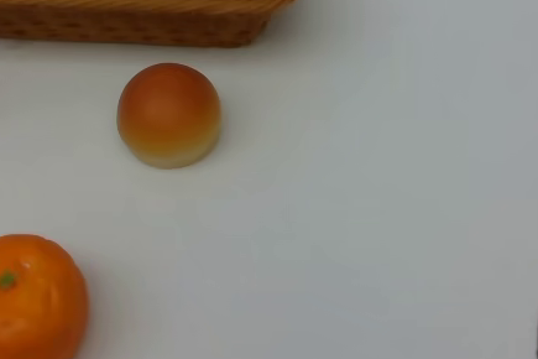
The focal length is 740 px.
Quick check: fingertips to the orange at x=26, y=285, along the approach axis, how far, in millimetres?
about 187 mm
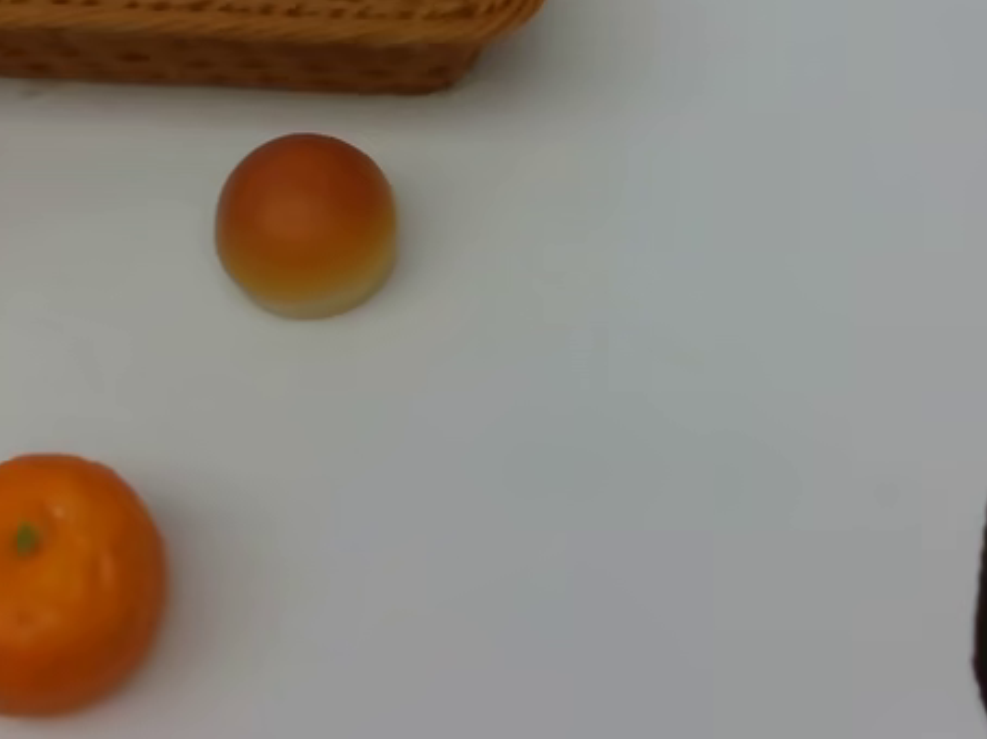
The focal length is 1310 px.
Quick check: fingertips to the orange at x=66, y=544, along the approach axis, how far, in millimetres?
about 194 mm
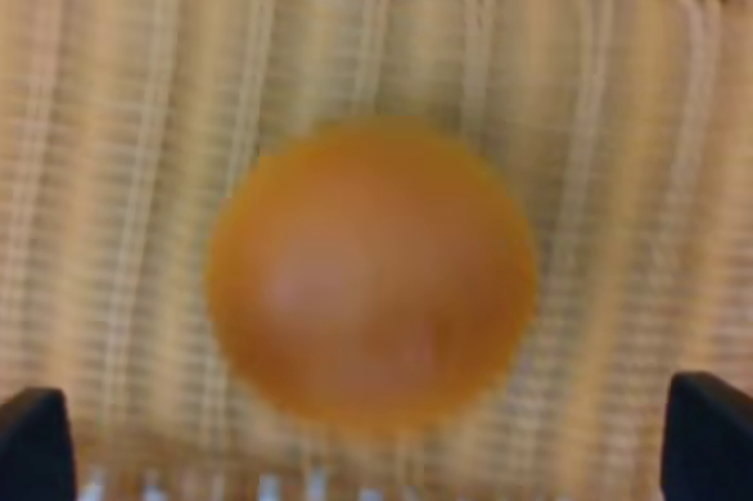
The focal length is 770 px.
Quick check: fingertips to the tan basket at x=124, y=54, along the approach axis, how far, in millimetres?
about 94 mm
